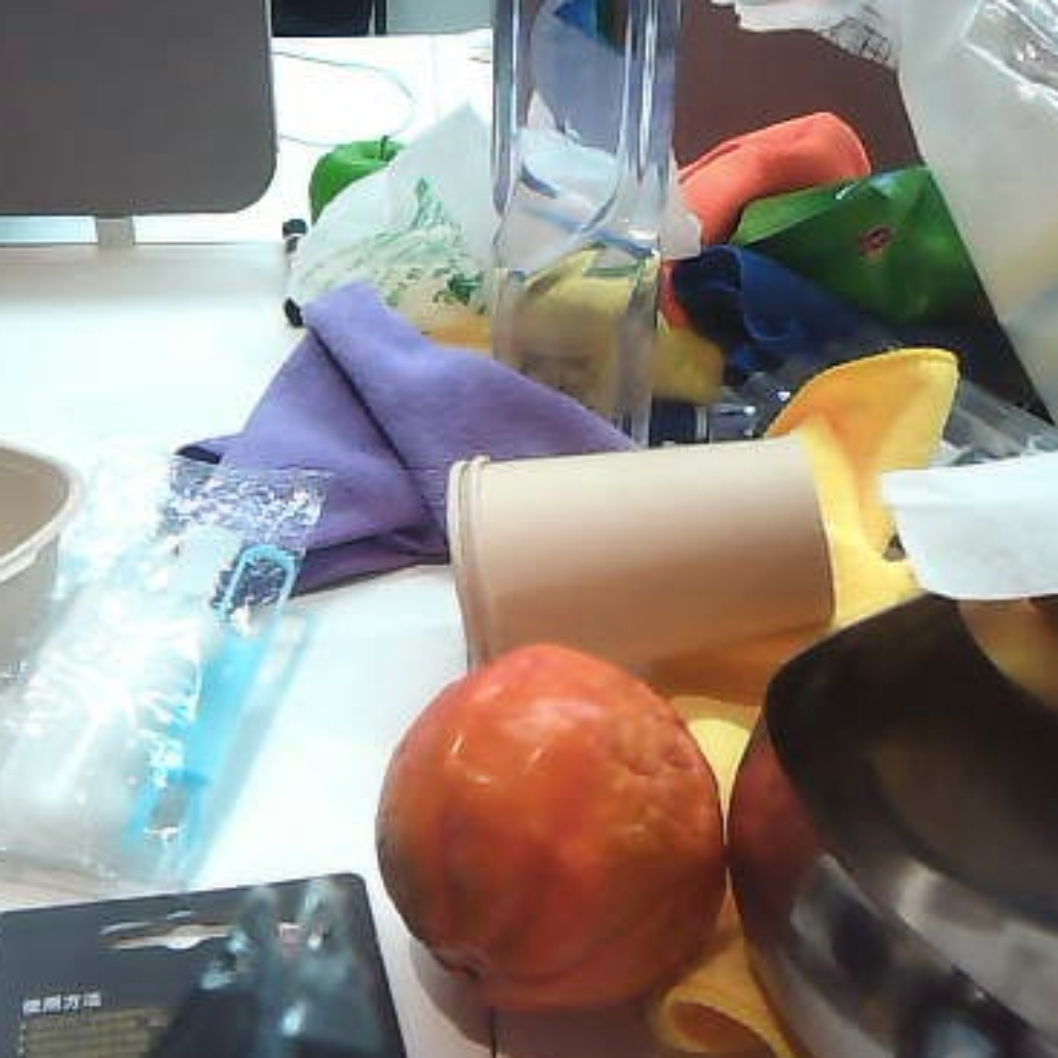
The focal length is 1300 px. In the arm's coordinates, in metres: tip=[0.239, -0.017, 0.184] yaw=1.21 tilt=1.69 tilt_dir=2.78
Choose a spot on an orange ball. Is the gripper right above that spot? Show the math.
Orange ball: at (549, 802)
Spot straight below the gripper: below the picture
Error right in the picture ≈ 0.034 m
Error up in the picture ≈ 0.138 m
Picture right, in the arm's axes = (cos(yaw), sin(yaw)) = (cos(1.21), sin(1.21)) = (0.353, 0.936)
Picture up, in the arm's axes = (-sin(yaw), cos(yaw)) = (-0.936, 0.353)
Move = error right * picture right + error up * picture up = 0.034 * (0.353, 0.936) + 0.138 * (-0.936, 0.353) = (-0.117, 0.081) m
New position = tip + move = (0.239, -0.017) + (-0.117, 0.081) = (0.122, 0.064) m
Length of the move = sqrt((-0.117)^2 + 0.081^2) = 0.142 m
Lined up (within 0.02 m)? 0.142 >= 0.02, so no
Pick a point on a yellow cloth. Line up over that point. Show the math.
Yellow cloth: at (869, 416)
Spot straight below the gripper: below the picture
Error right in the picture ≈ 0.153 m
Error up in the picture ≈ 0.324 m
Picture right, in the arm's axes = (cos(yaw), sin(yaw)) = (cos(1.21), sin(1.21)) = (0.353, 0.936)
Picture up, in the arm's axes = (-sin(yaw), cos(yaw)) = (-0.936, 0.353)
Move = error right * picture right + error up * picture up = 0.153 * (0.353, 0.936) + 0.324 * (-0.936, 0.353) = (-0.249, 0.258) m
New position = tip + move = (0.239, -0.017) + (-0.249, 0.258) = (-0.010, 0.241) m
Length of the move = sqrt((-0.249)^2 + 0.258^2) = 0.359 m
Already lined up (within 0.02 m)? 0.359 >= 0.02, so no
